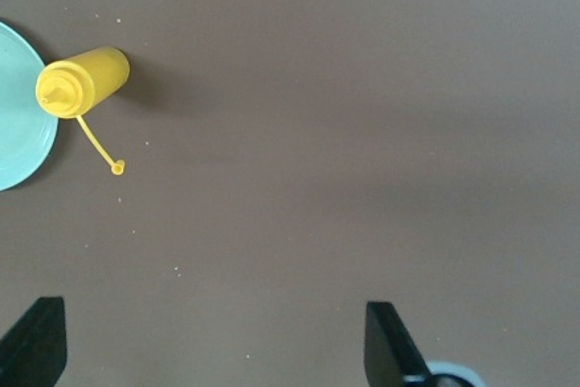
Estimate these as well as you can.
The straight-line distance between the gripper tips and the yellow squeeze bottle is 11.3 in.
